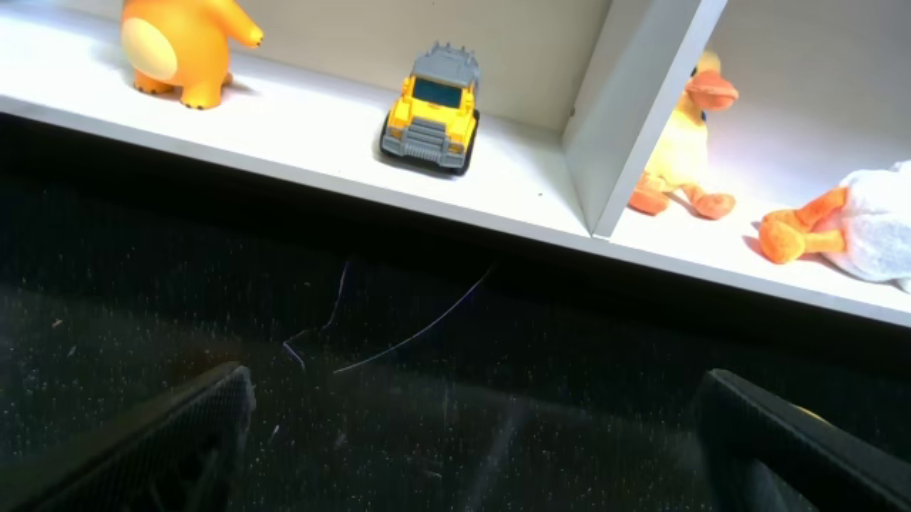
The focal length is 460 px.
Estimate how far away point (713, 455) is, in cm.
9.1
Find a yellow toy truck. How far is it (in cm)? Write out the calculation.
Location: (432, 120)
Opposite edges: (423, 158), (453, 48)
Apparent size = √((453 − 423)² + (158 − 48)²) = 114 px
True size ≈ 7.5 cm
Depth = focal length × true size / apparent size = 460 × 7.5 / 114 = 30.3 cm
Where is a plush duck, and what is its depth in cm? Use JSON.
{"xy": [678, 161], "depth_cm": 34.5}
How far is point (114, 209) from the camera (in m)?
0.362
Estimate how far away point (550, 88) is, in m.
0.448
